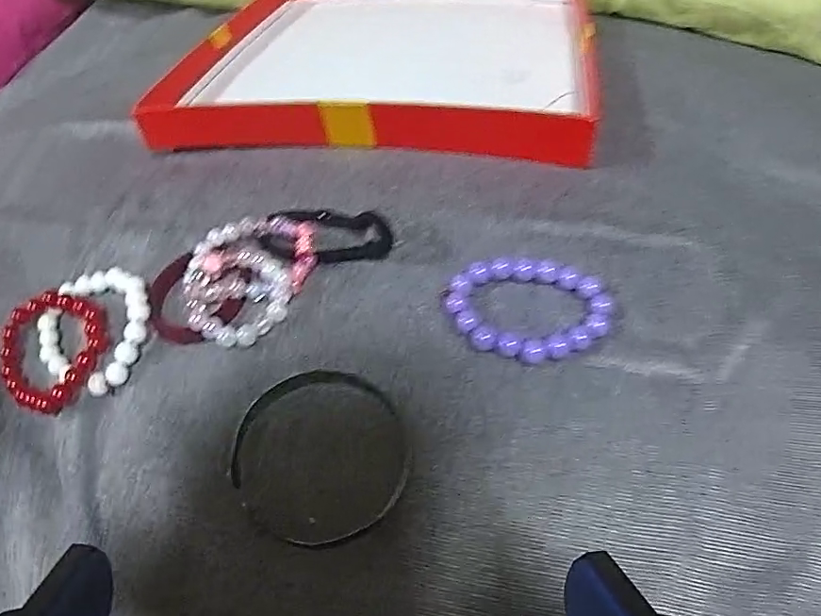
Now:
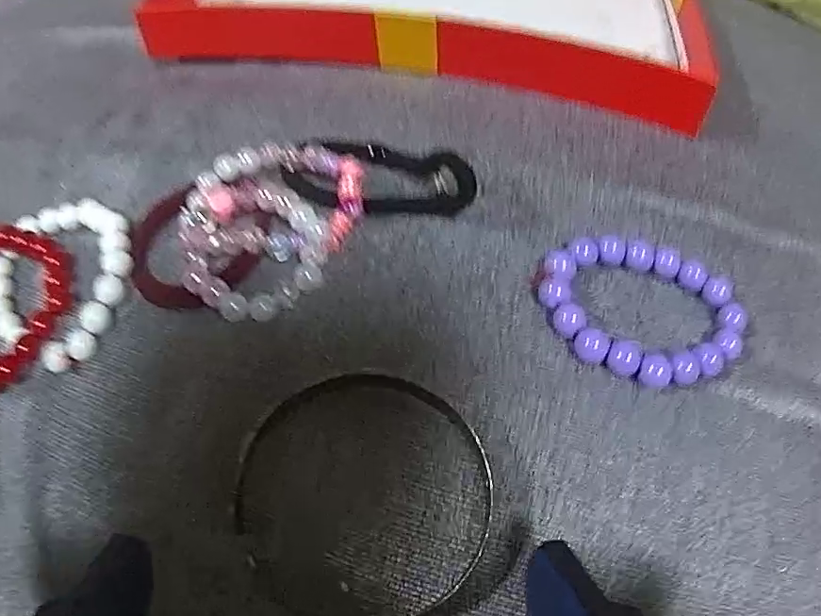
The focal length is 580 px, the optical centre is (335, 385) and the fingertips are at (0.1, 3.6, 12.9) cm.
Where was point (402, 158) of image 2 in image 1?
[344, 219]
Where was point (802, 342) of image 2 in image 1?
[671, 317]
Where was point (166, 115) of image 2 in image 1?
[166, 198]
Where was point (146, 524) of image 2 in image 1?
[169, 495]
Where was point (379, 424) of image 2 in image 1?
[329, 406]
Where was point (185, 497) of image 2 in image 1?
[197, 473]
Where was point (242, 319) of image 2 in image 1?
[232, 345]
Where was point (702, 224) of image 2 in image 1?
[585, 238]
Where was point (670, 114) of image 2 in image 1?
[563, 154]
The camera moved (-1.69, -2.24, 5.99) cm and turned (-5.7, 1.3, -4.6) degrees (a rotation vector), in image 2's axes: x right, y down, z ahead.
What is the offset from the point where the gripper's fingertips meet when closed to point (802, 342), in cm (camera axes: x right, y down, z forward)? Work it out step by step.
In image 1: (671, 317)
Lens distortion: too large to triangulate
Depth ≈ 13.8 cm
Right of the camera ≈ 14.7 cm
Down from the camera ≈ -1.4 cm
Offset = (right, down, depth) − fingertips = (14.7, -1.4, 13.8) − (0.1, 3.6, 12.9) = (14.6, -5.0, 0.9) cm
Between the fingers? no
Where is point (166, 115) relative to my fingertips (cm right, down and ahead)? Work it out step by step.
In image 1: (166, 198)
Lens distortion: too large to triangulate
Depth ≈ 22.0 cm
Right of the camera ≈ -7.2 cm
Down from the camera ≈ -11.5 cm
Offset = (right, down, depth) − fingertips = (-7.2, -11.5, 22.0) − (0.1, 3.6, 12.9) = (-7.3, -15.1, 9.1) cm
Between the fingers? no
